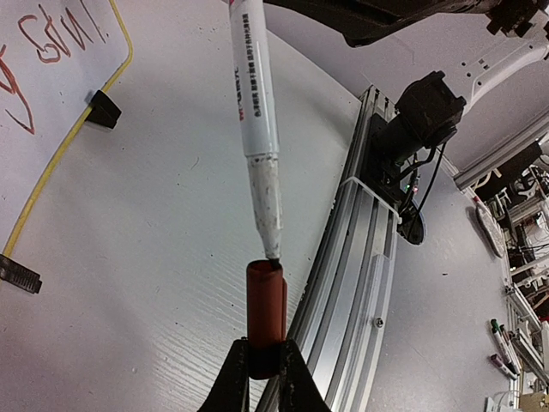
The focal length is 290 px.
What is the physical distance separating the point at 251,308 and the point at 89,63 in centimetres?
24.1

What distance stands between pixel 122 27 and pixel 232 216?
225 mm

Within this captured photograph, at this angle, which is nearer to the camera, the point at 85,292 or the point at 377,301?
the point at 85,292

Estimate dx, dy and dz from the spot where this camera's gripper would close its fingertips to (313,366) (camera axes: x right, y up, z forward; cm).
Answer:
(3.7, -8.4, 11.8)

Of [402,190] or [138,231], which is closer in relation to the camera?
[138,231]

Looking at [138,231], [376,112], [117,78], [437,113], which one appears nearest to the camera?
[138,231]

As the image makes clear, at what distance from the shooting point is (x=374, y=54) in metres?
0.493

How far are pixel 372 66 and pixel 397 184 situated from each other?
265 millimetres

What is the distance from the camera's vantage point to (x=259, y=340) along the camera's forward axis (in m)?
0.084

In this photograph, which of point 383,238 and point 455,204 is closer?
point 383,238

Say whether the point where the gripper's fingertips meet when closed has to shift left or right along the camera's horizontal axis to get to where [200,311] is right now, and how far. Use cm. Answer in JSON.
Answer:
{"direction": "left", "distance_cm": 5.0}

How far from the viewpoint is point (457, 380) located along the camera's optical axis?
0.937 ft

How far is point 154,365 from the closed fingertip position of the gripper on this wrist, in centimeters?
12.1

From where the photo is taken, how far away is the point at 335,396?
20.4cm

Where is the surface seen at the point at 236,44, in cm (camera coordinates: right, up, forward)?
(-0.8, 4.1, 6.9)

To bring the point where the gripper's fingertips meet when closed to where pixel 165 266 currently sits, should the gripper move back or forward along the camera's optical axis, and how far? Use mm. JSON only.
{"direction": "forward", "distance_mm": 113}

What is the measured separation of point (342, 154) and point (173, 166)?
24.4 centimetres

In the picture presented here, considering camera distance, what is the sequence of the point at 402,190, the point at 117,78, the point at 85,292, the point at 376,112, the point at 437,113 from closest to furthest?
the point at 85,292, the point at 117,78, the point at 437,113, the point at 402,190, the point at 376,112

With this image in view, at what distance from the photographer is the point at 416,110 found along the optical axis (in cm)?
34.2

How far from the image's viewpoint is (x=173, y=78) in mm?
309

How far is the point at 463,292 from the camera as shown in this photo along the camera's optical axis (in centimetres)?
38.5

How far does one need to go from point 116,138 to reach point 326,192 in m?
0.236

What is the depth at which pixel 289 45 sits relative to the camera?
20.14 inches

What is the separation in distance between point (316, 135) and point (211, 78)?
159mm

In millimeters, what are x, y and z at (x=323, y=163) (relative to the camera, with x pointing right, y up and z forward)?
(72, 47, 367)

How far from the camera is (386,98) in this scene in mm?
550

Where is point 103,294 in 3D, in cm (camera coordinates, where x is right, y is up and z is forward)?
(-11.3, -6.5, 17.3)
